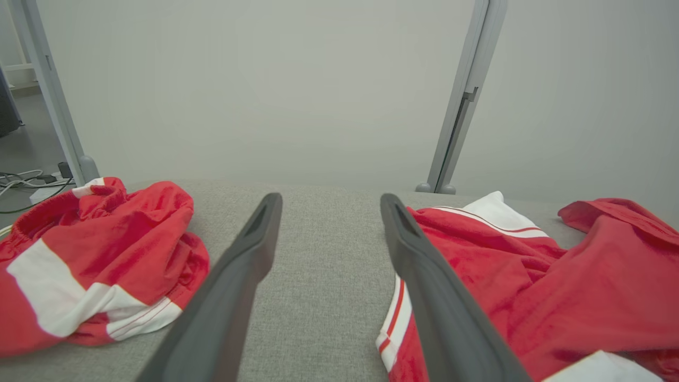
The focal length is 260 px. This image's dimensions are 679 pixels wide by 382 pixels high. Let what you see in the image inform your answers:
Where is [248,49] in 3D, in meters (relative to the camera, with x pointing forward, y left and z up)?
(0.565, 0.200, 0.300)

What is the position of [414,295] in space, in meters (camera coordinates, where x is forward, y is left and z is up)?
(0.072, -0.021, -0.031)

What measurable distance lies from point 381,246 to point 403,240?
20.9 centimetres

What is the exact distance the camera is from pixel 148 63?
0.580 m

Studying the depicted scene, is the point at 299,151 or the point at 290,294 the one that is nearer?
the point at 290,294

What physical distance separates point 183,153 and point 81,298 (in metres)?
0.590

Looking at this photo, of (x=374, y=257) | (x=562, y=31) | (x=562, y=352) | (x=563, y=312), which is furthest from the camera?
(x=562, y=31)

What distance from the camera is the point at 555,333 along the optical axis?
6.96 inches

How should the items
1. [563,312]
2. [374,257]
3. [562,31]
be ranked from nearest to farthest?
[563,312], [374,257], [562,31]

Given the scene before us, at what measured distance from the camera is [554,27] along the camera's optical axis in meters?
0.527

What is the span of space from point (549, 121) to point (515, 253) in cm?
54.2

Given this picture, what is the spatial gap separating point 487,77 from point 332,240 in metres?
0.548

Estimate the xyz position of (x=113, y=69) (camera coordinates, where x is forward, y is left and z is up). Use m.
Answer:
(0.585, 0.532, 0.273)

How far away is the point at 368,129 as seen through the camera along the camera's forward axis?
25.45 inches

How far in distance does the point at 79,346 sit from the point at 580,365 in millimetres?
335

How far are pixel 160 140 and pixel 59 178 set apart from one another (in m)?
0.699

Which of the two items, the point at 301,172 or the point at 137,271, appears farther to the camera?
the point at 301,172

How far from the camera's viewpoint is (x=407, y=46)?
1.831 feet

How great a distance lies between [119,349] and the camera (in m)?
0.171

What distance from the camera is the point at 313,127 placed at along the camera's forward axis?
0.645 metres

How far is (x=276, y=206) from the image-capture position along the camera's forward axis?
0.314ft

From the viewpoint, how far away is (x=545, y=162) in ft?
2.212

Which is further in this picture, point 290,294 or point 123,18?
point 123,18
